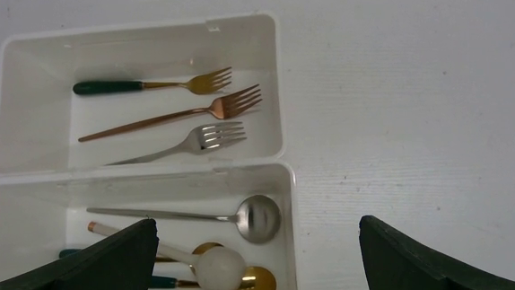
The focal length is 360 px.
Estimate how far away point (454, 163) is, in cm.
37.6
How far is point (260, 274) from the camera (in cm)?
36.0
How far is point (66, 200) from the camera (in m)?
0.37
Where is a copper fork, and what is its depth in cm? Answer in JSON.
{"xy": [231, 105], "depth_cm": 39.6}
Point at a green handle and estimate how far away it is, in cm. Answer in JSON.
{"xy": [87, 87], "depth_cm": 40.6}
